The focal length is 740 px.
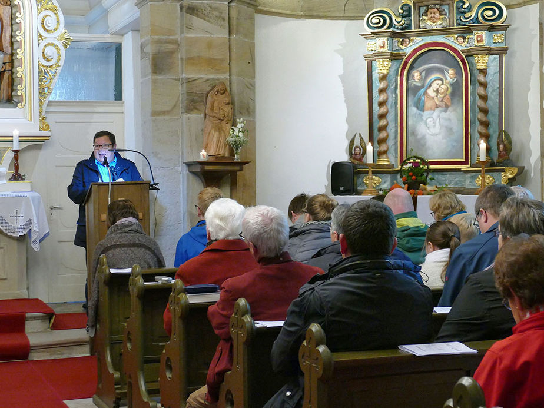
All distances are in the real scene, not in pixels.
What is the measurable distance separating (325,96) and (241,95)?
5.96 ft

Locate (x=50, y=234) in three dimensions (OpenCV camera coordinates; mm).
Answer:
(-2601, 352, 8680)

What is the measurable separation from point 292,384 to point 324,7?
8290mm

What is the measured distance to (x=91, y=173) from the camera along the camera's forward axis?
7.38m

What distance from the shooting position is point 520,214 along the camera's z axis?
276cm

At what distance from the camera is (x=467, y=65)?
965 centimetres

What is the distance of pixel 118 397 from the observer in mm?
4746

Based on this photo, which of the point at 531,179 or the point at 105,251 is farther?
the point at 531,179

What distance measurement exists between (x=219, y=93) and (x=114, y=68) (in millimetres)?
1658

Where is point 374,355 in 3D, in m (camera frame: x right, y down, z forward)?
(0.31, 0.46, 2.25)

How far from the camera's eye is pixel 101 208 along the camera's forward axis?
670 cm

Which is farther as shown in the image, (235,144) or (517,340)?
(235,144)

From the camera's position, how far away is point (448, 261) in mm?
4203

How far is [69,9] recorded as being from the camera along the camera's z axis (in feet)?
31.2

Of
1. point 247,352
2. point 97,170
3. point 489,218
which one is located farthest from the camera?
point 97,170

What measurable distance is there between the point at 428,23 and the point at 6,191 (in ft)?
18.9

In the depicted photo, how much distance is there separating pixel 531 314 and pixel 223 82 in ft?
22.8

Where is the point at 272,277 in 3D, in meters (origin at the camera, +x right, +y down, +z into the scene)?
(0.00, 0.31, 3.12)

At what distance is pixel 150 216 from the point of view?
8406mm

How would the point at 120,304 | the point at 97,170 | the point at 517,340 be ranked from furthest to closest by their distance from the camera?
the point at 97,170
the point at 120,304
the point at 517,340

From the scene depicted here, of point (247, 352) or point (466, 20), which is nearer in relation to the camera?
point (247, 352)

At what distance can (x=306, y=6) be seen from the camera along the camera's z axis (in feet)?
33.0

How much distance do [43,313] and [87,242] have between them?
2.51 ft
